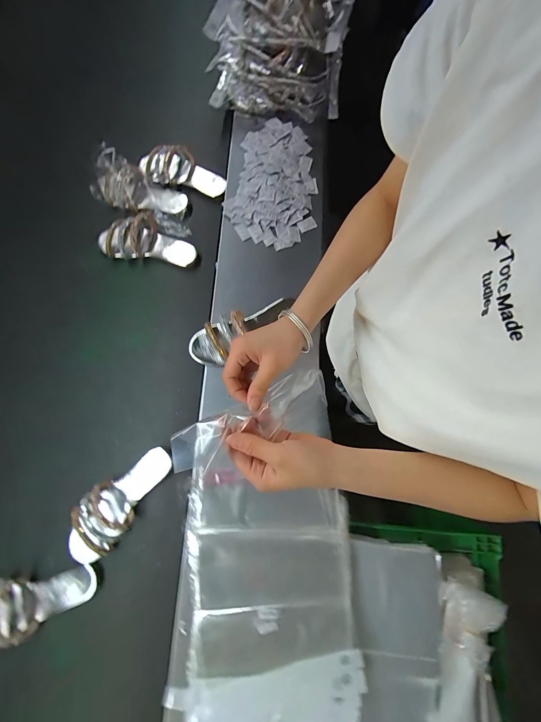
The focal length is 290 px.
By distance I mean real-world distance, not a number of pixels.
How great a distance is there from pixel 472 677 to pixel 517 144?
74.9 cm

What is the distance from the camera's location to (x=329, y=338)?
570 millimetres

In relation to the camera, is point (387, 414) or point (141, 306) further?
point (141, 306)

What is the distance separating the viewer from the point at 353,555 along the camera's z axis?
53.1cm

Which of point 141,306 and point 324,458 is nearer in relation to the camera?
point 324,458

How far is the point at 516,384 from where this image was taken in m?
0.20

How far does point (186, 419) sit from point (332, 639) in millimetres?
453

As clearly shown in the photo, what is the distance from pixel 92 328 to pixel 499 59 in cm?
78.5

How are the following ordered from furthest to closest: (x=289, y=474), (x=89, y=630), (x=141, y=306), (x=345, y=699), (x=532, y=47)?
(x=141, y=306), (x=89, y=630), (x=345, y=699), (x=289, y=474), (x=532, y=47)

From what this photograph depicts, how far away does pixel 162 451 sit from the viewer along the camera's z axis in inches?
23.14

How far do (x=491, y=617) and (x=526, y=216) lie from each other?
2.114ft

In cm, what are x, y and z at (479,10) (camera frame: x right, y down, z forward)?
(12.0, -20.2, 17.0)

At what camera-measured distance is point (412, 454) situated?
322mm

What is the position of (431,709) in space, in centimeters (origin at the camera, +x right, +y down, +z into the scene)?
(27.0, 58.4, 49.5)

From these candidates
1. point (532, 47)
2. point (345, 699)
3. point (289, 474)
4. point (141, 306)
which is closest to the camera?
point (532, 47)

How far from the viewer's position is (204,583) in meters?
0.50

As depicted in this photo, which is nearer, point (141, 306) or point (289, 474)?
point (289, 474)

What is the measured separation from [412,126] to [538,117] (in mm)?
98

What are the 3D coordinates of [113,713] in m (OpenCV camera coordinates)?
(-0.277, 0.623, 0.521)

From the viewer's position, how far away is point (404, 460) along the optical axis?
0.31 meters

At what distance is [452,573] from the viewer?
56.7 cm

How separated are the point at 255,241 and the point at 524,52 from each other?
565 mm

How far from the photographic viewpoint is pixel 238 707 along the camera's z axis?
1.528 ft
